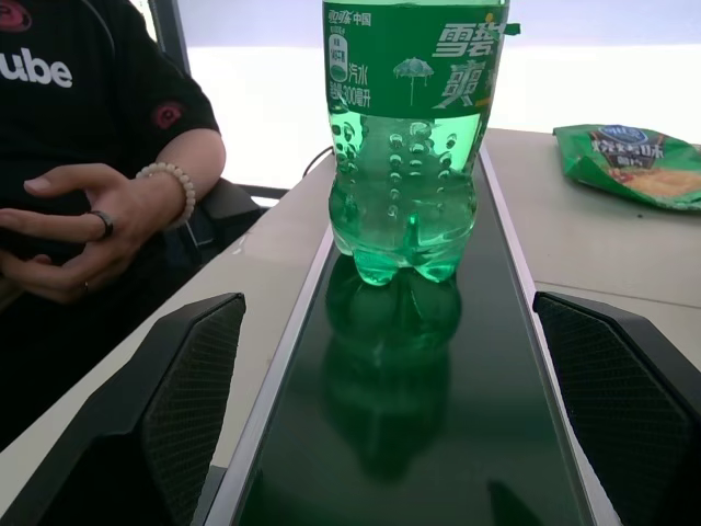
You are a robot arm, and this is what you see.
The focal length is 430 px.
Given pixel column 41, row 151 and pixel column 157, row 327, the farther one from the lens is pixel column 41, row 151.
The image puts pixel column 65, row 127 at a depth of 49.7 cm.
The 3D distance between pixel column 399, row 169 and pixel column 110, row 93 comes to 54.0 cm.
